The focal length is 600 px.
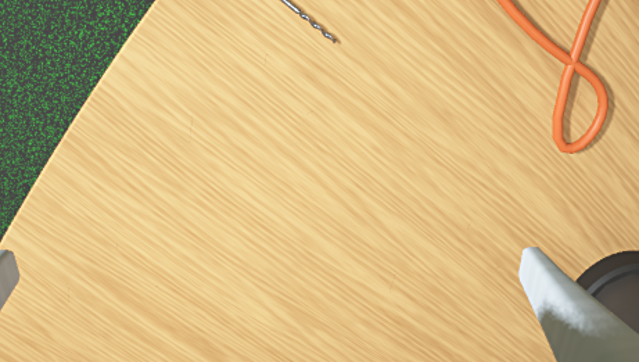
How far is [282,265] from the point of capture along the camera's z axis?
1.331 ft

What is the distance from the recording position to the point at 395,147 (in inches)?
14.44

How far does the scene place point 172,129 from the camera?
0.365 m

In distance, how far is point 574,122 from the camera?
356mm

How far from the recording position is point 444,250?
0.398 metres

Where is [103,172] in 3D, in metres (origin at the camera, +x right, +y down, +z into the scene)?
(-0.142, -0.005, 0.378)

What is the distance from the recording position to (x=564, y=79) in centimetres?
33.9

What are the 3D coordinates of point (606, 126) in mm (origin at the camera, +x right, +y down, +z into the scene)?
(185, -35, 357)

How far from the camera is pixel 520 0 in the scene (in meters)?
0.325

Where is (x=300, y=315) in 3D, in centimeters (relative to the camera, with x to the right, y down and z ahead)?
(-1.4, 9.6, 42.4)

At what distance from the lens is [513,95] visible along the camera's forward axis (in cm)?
35.0

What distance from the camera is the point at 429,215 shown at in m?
0.387
